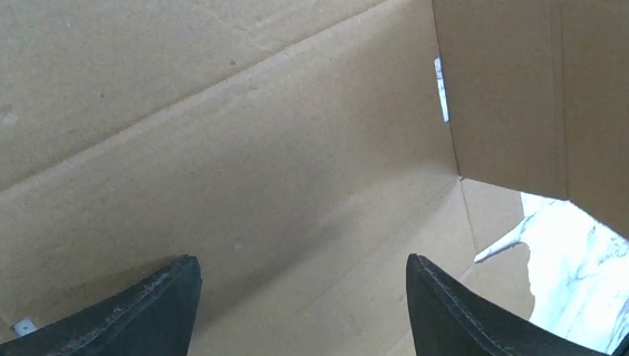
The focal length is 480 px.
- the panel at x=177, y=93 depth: 143 mm
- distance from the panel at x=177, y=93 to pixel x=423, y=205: 123 mm
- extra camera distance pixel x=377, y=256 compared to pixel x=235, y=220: 45 mm
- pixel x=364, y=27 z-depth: 183 mm
